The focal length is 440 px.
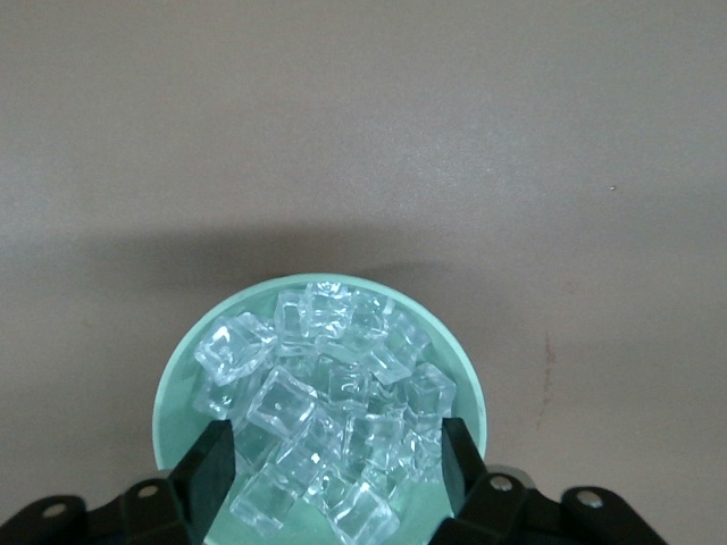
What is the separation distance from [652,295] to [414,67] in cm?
16.6

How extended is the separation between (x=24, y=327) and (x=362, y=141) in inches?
7.63

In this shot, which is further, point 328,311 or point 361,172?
point 361,172

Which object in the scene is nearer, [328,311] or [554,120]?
[328,311]

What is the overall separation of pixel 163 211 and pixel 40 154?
6.3 cm

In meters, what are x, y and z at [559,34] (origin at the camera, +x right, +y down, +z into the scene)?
(0.091, -0.113, 0.205)

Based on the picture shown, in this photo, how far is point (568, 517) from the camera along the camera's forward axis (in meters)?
0.099

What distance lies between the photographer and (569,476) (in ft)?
0.776

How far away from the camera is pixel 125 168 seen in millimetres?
210

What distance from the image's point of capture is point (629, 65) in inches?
8.17

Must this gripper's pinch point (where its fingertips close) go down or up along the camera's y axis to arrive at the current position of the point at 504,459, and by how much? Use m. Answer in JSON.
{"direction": "down", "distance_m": 0.040}

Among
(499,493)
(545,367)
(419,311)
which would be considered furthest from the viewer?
(545,367)

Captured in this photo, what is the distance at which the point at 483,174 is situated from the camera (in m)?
0.213

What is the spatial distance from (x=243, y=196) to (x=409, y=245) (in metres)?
0.084

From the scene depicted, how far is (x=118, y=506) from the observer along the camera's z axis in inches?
4.12

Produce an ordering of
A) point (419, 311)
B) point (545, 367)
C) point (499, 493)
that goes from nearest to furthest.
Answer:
point (499, 493)
point (419, 311)
point (545, 367)

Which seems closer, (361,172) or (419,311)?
(419,311)

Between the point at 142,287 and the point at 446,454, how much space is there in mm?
166

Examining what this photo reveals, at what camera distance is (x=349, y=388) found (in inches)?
7.87

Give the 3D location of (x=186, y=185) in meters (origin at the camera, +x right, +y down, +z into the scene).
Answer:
(-0.087, -0.043, 0.212)

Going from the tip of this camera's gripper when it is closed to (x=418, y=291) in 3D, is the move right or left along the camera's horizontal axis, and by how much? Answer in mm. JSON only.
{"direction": "right", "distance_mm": 37}

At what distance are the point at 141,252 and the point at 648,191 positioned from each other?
0.252 m

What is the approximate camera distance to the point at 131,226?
0.214m

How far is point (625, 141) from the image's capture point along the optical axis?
0.212 meters

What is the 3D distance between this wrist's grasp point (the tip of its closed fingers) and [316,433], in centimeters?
4.2

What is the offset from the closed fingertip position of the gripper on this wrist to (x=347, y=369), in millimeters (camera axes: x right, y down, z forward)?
(2, -17, 34)

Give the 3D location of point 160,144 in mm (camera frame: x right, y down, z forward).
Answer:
(-98, -62, 209)
